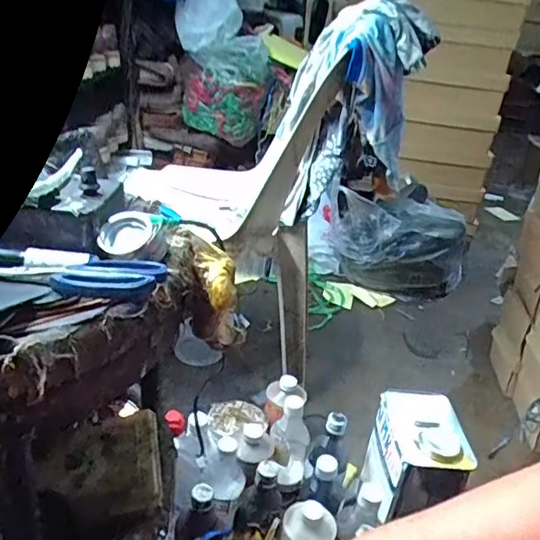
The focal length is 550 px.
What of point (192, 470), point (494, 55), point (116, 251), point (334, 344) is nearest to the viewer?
point (116, 251)

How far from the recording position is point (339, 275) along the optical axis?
5.409ft

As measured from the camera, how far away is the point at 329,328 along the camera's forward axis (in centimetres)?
141.8

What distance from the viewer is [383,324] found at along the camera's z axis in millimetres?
1488

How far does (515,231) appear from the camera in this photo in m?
2.083

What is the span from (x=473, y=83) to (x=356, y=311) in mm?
769

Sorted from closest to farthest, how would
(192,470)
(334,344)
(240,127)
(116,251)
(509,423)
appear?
(116,251), (192,470), (509,423), (334,344), (240,127)

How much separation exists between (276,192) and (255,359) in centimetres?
43.9

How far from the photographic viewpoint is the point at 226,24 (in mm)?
1654

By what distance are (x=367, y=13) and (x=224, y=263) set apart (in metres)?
0.491

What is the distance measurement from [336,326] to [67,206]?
41.21 inches

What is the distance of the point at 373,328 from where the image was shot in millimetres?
1457

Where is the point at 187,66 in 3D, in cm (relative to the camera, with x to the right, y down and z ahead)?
(-26.2, -64.4, 173.5)

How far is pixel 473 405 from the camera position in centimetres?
125.1

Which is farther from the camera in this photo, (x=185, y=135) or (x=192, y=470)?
(x=185, y=135)

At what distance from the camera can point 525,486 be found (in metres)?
0.304

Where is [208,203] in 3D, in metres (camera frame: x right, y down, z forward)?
(-0.132, -0.142, 1.170)

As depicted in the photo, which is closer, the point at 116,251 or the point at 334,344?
the point at 116,251

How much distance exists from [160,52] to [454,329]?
122.8cm

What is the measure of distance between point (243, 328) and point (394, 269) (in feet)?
3.624

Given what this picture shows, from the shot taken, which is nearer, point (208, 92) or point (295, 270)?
point (295, 270)

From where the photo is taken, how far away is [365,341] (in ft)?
4.600

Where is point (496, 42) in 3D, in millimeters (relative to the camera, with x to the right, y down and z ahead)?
(629, -632, 1545)
